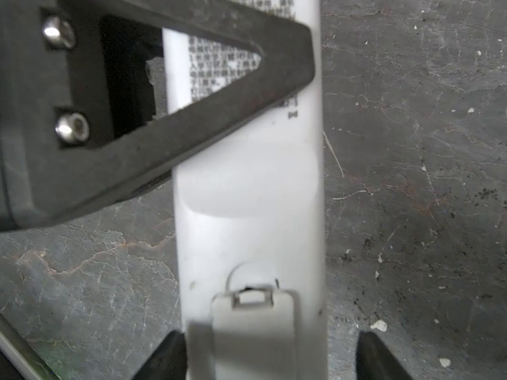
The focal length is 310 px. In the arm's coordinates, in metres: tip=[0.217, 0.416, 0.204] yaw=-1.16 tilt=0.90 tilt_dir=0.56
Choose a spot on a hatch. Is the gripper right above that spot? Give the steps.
Hatch: at (254, 346)
Going straight down, the gripper lands at: (269, 344)
Offset right in the picture ≈ -0.004 m
Offset up in the picture ≈ 0.000 m
Picture right, in the arm's axes = (cos(yaw), sin(yaw)) = (cos(-1.16), sin(-1.16)) = (0.399, -0.917)
Picture up, in the arm's axes = (-sin(yaw), cos(yaw)) = (0.917, 0.399)
Move = offset right · picture right + offset up · picture up = -0.004 · (0.399, -0.917) + 0.000 · (0.917, 0.399) = (-0.002, 0.004) m
Goal = tip + move = (0.217, 0.416) + (-0.002, 0.004) = (0.215, 0.420) m
Distance to move = √((-0.002)² + 0.004²) = 0.004 m
Lined up (within 0.02 m)? 0.004 < 0.02, so yes
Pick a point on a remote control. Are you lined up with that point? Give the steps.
Remote control: at (252, 198)
Going straight down, the gripper lands at: (269, 344)
Offset right in the picture ≈ -0.003 m
Offset up in the picture ≈ 0.038 m
Picture right, in the arm's axes = (cos(yaw), sin(yaw)) = (cos(-1.16), sin(-1.16)) = (0.399, -0.917)
Picture up, in the arm's axes = (-sin(yaw), cos(yaw)) = (0.917, 0.399)
Move = offset right · picture right + offset up · picture up = -0.003 · (0.399, -0.917) + 0.038 · (0.917, 0.399) = (0.034, 0.018) m
Goal = tip + move = (0.217, 0.416) + (0.034, 0.018) = (0.251, 0.434) m
Distance to move = √(0.034² + 0.018²) = 0.038 m
Lined up (within 0.02 m)? 0.038 ≥ 0.02, so no
